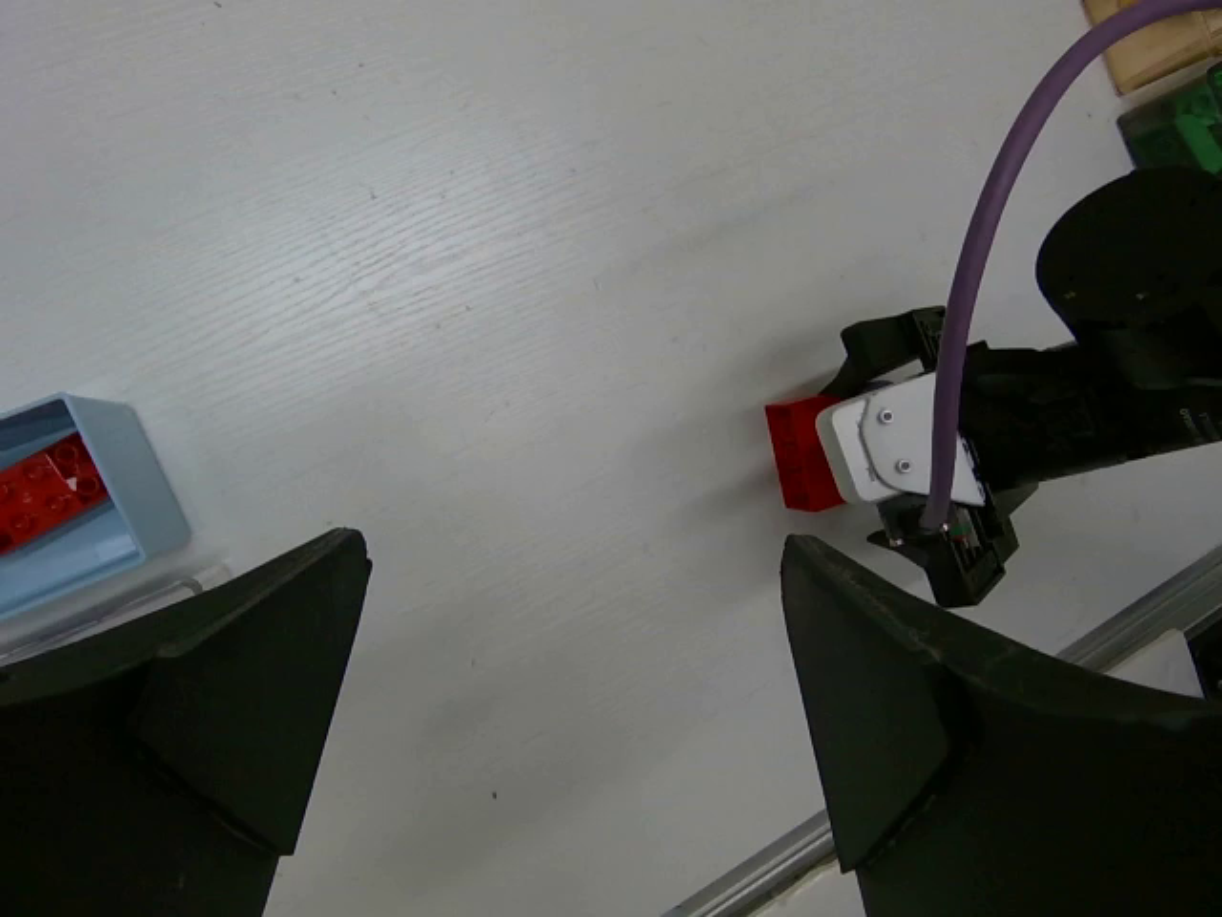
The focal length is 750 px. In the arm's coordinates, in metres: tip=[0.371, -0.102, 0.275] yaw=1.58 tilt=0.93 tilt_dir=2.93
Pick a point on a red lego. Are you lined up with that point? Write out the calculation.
Red lego: at (808, 486)
Spot straight below the gripper: (455, 501)
Error right in the picture ≈ 0.196 m
Error up in the picture ≈ 0.008 m
Picture right, in the arm's axes = (cos(yaw), sin(yaw)) = (cos(1.58), sin(1.58)) = (-0.009, 1.000)
Picture up, in the arm's axes = (-sin(yaw), cos(yaw)) = (-1.000, -0.009)
Move = error right × picture right + error up × picture up = 0.196 × (-0.009, 1.000) + 0.008 × (-1.000, -0.009) = (-0.010, 0.196) m
New position = tip + move = (0.371, -0.102) + (-0.010, 0.196) = (0.361, 0.094) m
Length of the move = √((-0.010)² + 0.196²) = 0.196 m
Lined up (within 0.02 m)? 0.196 ≥ 0.02, so no
